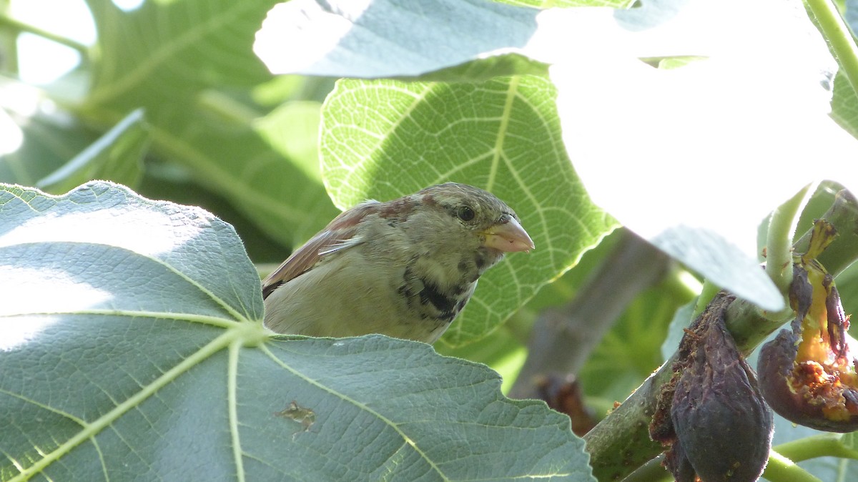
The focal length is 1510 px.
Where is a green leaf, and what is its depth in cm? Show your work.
Position in the image: (467, 154)
Opposite edges: (338, 86), (590, 246)
Size in pixels = sqrt((590 - 338)**2 + (246 - 86)**2) = 299 px
Actual size ~ 9.8 cm
Distance = focal length * actual size / size in pixels = 1510 * 9.8 / 299 = 49.5 cm
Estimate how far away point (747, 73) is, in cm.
34.4
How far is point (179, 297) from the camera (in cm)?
39.4
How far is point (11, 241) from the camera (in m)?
0.399
